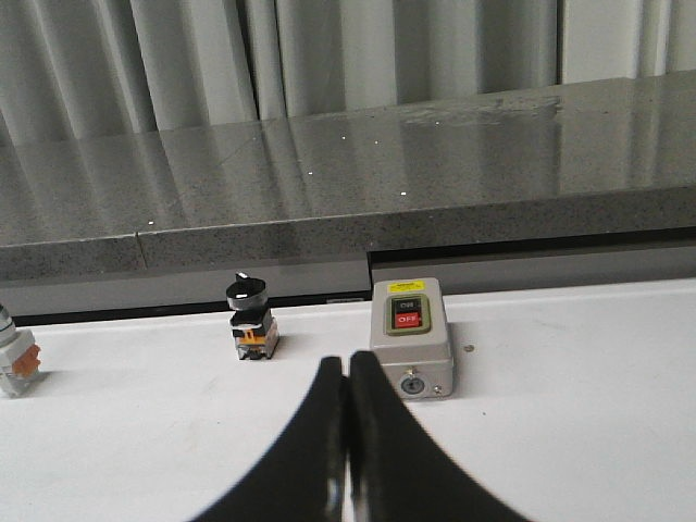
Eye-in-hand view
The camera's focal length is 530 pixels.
point (x=270, y=246) camera distance (m) = 0.517
distance from point (x=39, y=432) to point (x=209, y=88) (m) = 0.824
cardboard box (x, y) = cardboard box not found
proximity winner the black-knobbed switch vs point (x=676, y=390) = point (x=676, y=390)
the grey box depth (from camera) (m) = 0.381
